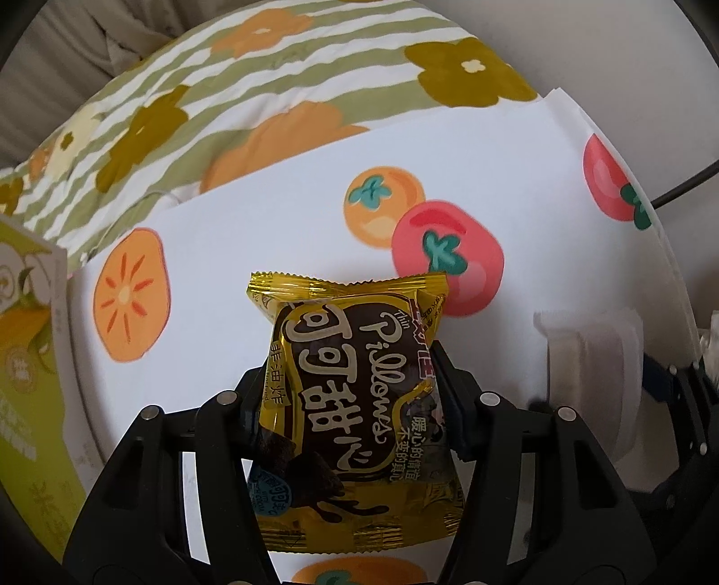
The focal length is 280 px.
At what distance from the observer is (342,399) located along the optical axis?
0.217ft

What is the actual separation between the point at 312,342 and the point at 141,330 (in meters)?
0.12

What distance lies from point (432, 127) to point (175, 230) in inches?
6.74

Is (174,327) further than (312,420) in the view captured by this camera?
Yes

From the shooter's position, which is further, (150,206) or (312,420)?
(150,206)

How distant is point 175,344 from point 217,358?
0.03 metres

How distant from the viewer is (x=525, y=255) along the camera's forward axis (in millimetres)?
129

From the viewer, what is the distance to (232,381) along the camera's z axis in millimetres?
117

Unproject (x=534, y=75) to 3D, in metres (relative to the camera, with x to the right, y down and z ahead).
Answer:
(0.474, -0.548, 0.489)

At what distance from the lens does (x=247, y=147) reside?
37.1cm

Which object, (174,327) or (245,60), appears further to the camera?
(245,60)

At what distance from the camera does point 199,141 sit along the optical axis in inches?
14.49

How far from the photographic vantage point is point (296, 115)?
38.7 cm

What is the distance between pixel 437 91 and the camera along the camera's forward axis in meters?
0.39

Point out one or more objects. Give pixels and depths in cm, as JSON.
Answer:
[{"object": "striped flowered fabric", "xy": [224, 89], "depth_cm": 41.8}]

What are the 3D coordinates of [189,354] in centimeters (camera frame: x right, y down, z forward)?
(-8.8, 4.0, 12.0)

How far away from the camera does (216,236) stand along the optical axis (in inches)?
5.40

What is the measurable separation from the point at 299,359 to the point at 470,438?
0.168 ft
